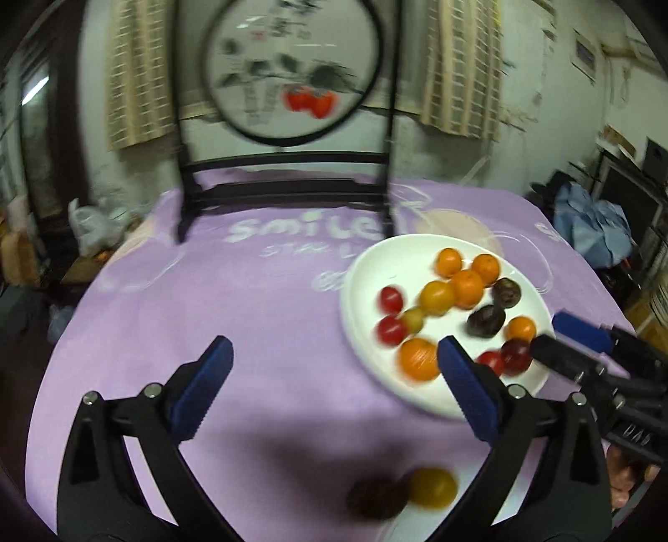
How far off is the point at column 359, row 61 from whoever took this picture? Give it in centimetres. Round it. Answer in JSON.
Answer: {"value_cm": 24}
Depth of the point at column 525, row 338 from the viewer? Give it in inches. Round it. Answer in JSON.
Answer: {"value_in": 8}
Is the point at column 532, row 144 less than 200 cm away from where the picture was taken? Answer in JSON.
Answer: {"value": true}
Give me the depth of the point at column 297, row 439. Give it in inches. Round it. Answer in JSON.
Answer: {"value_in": 6}
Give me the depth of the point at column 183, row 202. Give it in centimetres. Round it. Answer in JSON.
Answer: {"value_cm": 36}
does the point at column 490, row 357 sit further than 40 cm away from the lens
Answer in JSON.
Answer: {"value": false}
